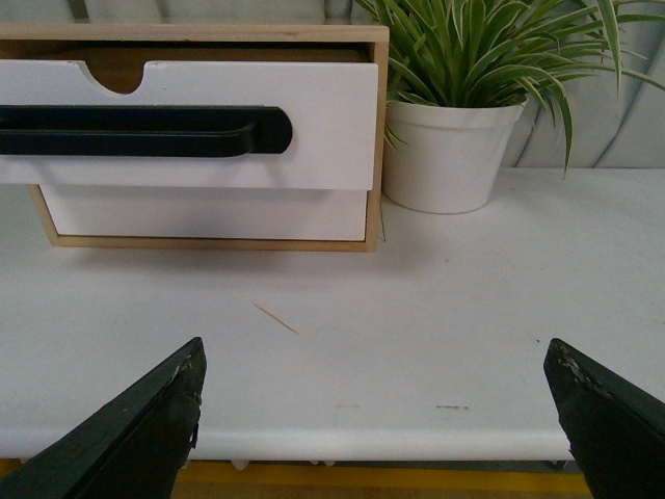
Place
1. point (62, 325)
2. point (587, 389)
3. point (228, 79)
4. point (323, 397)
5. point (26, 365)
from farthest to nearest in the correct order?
point (62, 325)
point (26, 365)
point (323, 397)
point (228, 79)
point (587, 389)

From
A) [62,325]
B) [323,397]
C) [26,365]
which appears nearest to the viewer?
[323,397]

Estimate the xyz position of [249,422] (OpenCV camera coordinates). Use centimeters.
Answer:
(-5.2, 10.6, 25.9)

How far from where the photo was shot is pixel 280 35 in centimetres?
32.0

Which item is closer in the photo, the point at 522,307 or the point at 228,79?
the point at 228,79

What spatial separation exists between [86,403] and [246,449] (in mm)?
115

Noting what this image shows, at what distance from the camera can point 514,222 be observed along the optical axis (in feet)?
1.63

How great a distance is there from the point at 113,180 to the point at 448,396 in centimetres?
27.3

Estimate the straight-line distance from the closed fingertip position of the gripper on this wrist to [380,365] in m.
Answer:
0.21

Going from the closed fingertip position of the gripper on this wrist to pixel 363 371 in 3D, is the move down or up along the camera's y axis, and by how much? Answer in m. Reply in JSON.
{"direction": "down", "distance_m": 0.061}

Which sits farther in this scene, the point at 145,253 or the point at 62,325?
the point at 145,253

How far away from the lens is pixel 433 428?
254mm

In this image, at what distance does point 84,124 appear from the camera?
264 millimetres

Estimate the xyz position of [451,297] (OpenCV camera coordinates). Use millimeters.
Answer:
(106, 39, 370)

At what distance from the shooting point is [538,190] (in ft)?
1.89

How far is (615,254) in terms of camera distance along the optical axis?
1.435 feet

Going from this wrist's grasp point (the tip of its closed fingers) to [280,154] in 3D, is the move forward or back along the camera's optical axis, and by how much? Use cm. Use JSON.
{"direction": "forward", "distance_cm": 16.9}

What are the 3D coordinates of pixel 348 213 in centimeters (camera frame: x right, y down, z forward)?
(1.5, -4.0, 40.8)

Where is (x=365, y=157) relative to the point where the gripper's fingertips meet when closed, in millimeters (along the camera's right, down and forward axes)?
(13, -85, 168)

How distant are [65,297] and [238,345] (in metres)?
0.18

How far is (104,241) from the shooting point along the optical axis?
43.6cm

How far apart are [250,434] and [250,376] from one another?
0.05m

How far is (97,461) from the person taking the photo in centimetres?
6.2

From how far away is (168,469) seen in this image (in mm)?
82

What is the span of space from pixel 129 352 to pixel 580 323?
0.36 metres

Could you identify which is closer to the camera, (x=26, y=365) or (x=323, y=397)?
(x=323, y=397)

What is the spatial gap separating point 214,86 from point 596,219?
0.47 m
